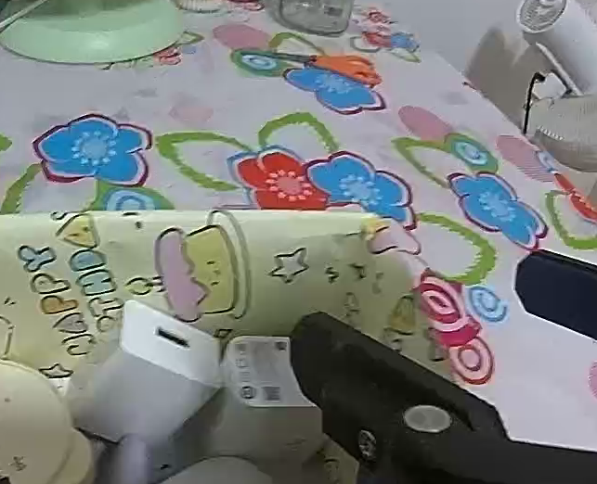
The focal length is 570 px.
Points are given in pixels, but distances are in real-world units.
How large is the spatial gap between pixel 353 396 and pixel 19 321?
0.136 metres

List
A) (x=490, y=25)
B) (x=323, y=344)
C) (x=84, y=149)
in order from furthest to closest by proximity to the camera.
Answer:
(x=490, y=25) → (x=84, y=149) → (x=323, y=344)

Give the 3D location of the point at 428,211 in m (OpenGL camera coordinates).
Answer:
(0.090, 0.021, -0.387)

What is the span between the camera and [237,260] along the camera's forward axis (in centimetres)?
19.3

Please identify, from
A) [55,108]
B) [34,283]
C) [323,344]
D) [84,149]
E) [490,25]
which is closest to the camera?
[323,344]

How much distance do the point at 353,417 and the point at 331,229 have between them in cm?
11.2

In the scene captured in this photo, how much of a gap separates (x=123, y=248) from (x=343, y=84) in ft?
1.175

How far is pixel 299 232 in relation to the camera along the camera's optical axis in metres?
0.195

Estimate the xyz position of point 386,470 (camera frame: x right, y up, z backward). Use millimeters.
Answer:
(14, -32, -77)

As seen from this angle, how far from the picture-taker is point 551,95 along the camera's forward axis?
79.7 cm

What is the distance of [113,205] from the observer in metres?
0.315

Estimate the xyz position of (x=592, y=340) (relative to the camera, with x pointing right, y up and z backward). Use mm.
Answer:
(201, -59, -342)

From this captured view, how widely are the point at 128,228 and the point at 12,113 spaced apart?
0.255 m

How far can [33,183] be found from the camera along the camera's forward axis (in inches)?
12.38

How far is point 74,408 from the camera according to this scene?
18.3cm

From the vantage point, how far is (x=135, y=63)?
1.456 feet

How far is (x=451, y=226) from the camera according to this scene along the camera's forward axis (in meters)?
0.381

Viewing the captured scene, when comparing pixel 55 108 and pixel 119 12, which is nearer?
pixel 55 108

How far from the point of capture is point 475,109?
527mm

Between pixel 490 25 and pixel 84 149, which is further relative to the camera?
pixel 490 25

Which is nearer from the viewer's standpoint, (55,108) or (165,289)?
(165,289)

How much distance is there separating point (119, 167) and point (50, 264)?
0.605 feet

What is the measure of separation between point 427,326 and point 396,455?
98mm
